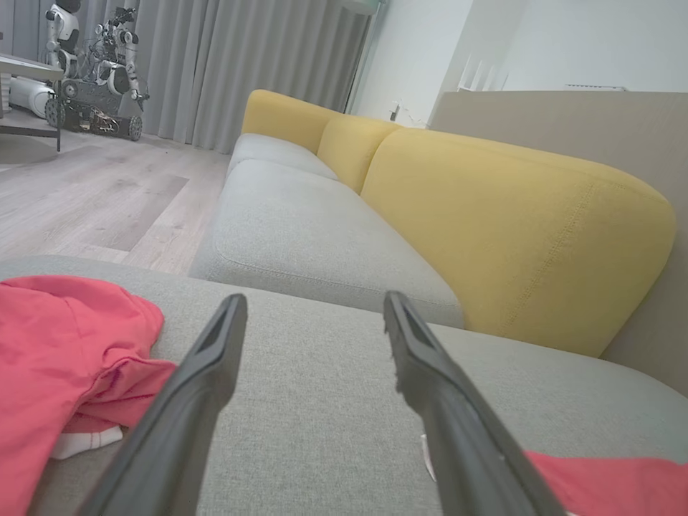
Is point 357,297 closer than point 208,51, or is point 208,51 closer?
point 357,297

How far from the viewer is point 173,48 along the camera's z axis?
9.847ft

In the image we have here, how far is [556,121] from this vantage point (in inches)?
44.43

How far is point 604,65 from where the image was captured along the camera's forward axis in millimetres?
1291

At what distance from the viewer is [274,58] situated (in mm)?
3253

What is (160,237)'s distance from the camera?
131.2cm

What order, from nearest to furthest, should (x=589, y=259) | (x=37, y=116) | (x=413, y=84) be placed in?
(x=589, y=259), (x=413, y=84), (x=37, y=116)

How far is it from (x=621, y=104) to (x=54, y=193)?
1976 mm

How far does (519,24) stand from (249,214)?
5.796ft

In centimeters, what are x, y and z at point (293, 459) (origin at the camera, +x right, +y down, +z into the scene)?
(-3.5, 14.1, 23.5)

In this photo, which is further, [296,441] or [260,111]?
[260,111]

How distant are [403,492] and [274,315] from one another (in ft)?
0.73

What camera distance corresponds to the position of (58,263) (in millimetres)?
381

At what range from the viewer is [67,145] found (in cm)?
206.8

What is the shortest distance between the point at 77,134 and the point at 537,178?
9.633 feet

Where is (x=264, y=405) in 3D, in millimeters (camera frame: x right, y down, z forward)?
(-63, 118, 269)

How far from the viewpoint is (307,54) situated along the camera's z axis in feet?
10.86

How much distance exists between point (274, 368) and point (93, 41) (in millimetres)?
3537

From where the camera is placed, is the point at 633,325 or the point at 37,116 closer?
the point at 633,325

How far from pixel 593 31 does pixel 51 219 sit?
2103mm

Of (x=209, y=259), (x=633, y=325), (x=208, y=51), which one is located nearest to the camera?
(x=209, y=259)

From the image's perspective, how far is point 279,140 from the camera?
251.0 centimetres

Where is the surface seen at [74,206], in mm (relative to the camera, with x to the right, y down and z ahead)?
(-1087, -214, 1321)
